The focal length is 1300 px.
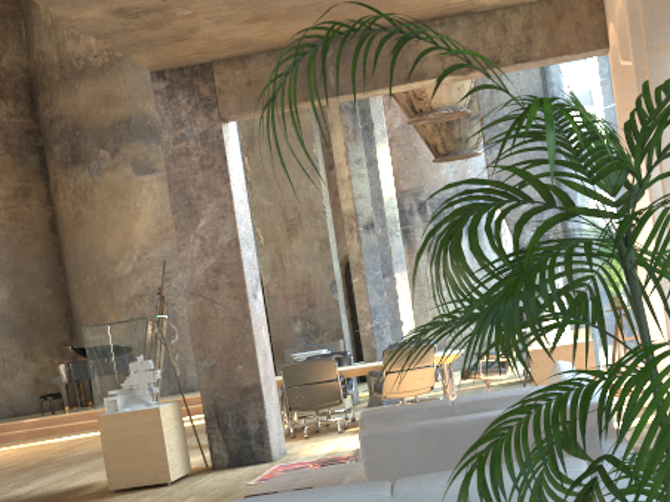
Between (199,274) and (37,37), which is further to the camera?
(37,37)

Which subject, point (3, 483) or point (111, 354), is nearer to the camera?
point (3, 483)

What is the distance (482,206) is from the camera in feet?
9.55

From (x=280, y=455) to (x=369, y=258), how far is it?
613cm

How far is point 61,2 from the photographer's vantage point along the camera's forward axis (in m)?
9.90

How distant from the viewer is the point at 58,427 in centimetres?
2411

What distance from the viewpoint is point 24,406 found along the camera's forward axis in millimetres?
27389

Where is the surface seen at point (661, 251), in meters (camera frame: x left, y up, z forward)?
(-0.60, 0.00, 2.42)

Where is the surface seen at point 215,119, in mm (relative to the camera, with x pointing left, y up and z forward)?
(1133, 1229, 12648)

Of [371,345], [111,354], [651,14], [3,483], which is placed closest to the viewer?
[651,14]

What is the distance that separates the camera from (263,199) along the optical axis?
19.7 meters

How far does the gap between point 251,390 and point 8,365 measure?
16.1m

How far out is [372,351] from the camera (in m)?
18.5

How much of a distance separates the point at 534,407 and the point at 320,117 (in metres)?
24.6

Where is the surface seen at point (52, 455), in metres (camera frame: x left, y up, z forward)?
(4.03, -2.90, 18.34)

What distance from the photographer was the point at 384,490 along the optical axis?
378 centimetres

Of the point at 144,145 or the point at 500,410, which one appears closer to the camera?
the point at 500,410

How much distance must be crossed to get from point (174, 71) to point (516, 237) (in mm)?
10299

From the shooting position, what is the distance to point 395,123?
26.0m

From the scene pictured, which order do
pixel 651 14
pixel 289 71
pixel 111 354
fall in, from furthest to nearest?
pixel 111 354 > pixel 651 14 > pixel 289 71

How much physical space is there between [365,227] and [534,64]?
653 centimetres

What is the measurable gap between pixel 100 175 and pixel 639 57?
18085 millimetres

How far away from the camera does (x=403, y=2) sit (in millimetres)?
11515
